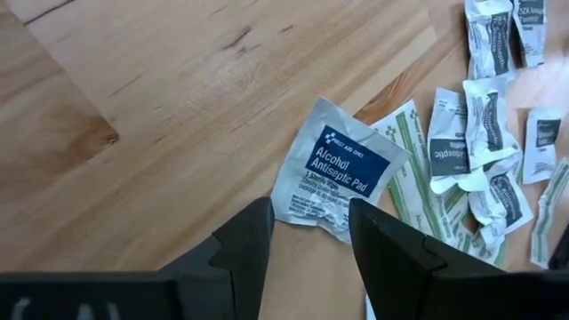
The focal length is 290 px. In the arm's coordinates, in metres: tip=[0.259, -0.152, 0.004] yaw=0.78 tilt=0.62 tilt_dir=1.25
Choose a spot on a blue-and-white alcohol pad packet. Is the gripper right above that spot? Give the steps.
Blue-and-white alcohol pad packet: at (333, 169)
Going straight down, the gripper lands at: (305, 210)
Offset right in the image ≈ 0.014 m
Offset up in the image ≈ 0.016 m
Image right, in the arm's axes = (cos(yaw), sin(yaw)) = (cos(0.78), sin(0.78)) = (0.711, 0.703)
Image up, in the arm's axes = (-sin(yaw), cos(yaw)) = (-0.703, 0.711)
Move = offset right × image right + offset up × image up = 0.014 × (0.711, 0.703) + 0.016 × (-0.703, 0.711) = (-0.001, 0.021) m
Target = tip + move = (0.259, -0.152) + (-0.001, 0.021) = (0.258, -0.131) m
Distance to move = √((-0.001)² + 0.021²) = 0.021 m
Lined up (within 0.02 m)? 0.021 ≥ 0.02, so no
